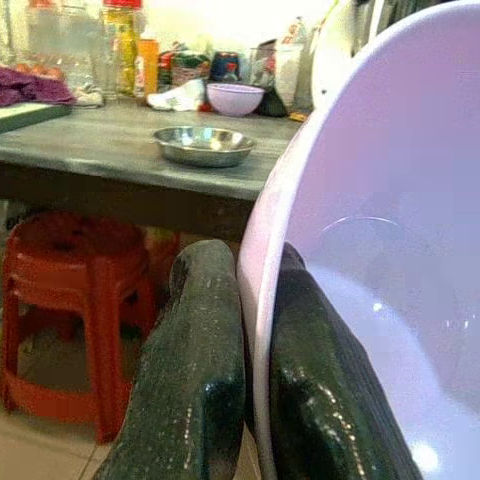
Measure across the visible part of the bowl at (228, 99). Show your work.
Physical size ≈ 12.1 cm
Edges: (209, 98), (260, 101)
Size in the image = √((260 - 209)² + (101 - 98)²) = 51 px
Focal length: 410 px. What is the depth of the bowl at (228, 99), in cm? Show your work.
Distance = focal length × physical size / size in the image = 410 × 12.1 / 51 = 97.3 cm
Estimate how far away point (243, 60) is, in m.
1.073
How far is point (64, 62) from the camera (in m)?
1.091
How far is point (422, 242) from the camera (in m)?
0.140
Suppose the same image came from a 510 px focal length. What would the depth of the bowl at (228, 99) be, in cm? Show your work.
Distance = focal length × physical size / size in the image = 510 × 12.1 / 51 = 121.0 cm
